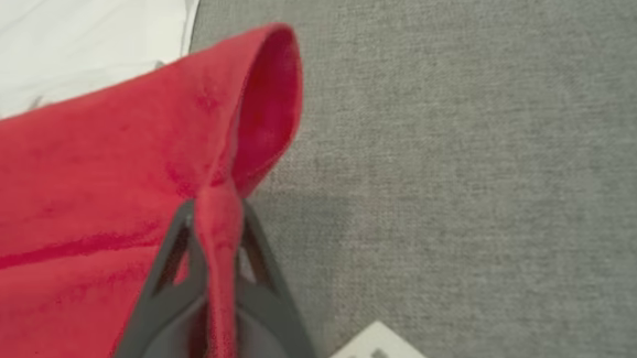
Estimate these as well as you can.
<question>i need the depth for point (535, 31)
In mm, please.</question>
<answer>173 millimetres</answer>
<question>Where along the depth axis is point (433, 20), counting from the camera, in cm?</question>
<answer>18.3 centimetres</answer>
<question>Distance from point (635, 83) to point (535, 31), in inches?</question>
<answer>1.2 inches</answer>
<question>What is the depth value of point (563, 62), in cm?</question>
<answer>16.4 centimetres</answer>
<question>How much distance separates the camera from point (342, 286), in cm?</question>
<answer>13.3 centimetres</answer>
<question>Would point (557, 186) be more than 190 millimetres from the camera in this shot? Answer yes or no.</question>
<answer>no</answer>
